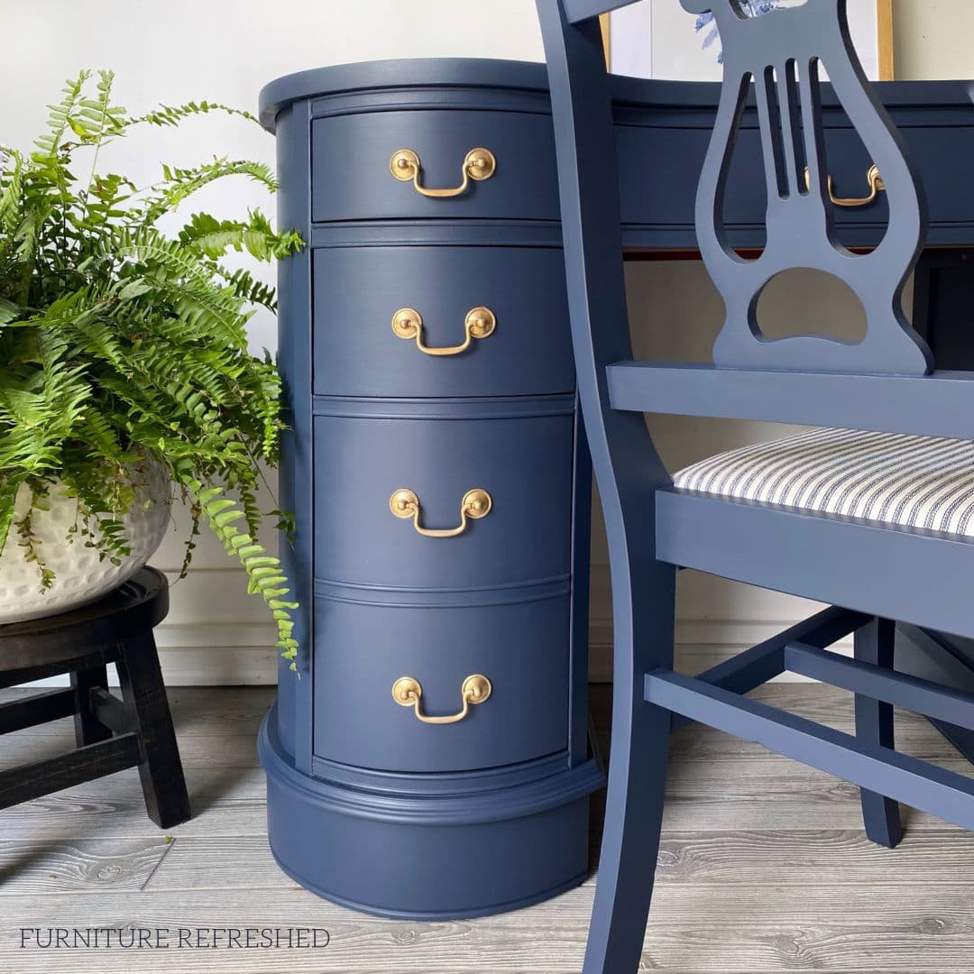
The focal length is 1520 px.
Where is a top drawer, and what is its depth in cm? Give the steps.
Position in the image: (440, 167)
Edge pixels: (312, 167), (553, 165)
Apparent size = sqrt((553 - 312)^2 + (167 - 165)^2) = 241 px
Real size: about 21.7 cm
Distance = focal length * real size / apparent size = 1520 * 21.7 / 241 = 136.9 cm
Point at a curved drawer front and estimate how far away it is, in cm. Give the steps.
Position in the image: (439, 496)
Edge pixels: (315, 503), (570, 500)
Apparent size = sqrt((570 - 315)^2 + (503 - 500)^2) = 255 px
Real size: about 23.7 cm
Distance = focal length * real size / apparent size = 1520 * 23.7 / 255 = 141.3 cm
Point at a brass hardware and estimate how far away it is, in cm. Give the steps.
Position in the image: (414, 170)
Edge pixels: (390, 171), (496, 170)
Apparent size = sqrt((496 - 390)^2 + (171 - 170)^2) = 106 px
Real size: about 9.4 cm
Distance = focal length * real size / apparent size = 1520 * 9.4 / 106 = 134.8 cm
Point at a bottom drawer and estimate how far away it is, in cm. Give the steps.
Position in the image: (440, 678)
Edge pixels: (316, 688), (567, 680)
Apparent size = sqrt((567 - 316)^2 + (688 - 680)^2) = 251 px
Real size: about 23.8 cm
Distance = focal length * real size / apparent size = 1520 * 23.8 / 251 = 144.1 cm
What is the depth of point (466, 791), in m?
1.429
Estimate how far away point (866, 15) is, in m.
1.857
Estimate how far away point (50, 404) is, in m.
1.315
